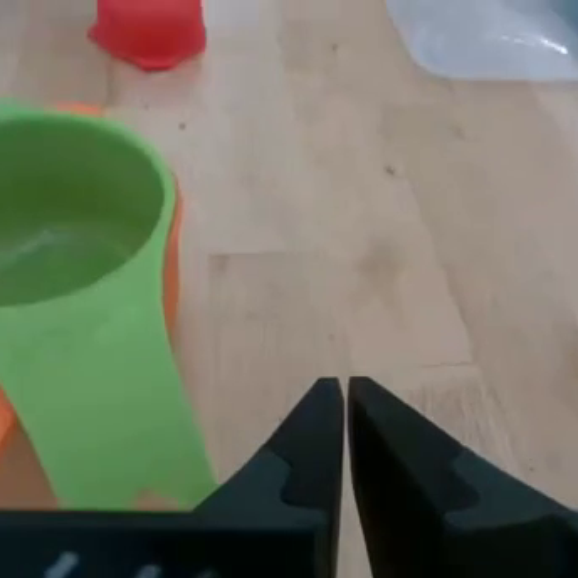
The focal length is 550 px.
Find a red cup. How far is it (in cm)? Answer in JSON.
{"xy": [148, 27], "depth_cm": 27.2}
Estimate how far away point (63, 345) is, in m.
0.114
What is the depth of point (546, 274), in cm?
21.8
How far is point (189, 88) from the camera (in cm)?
27.4
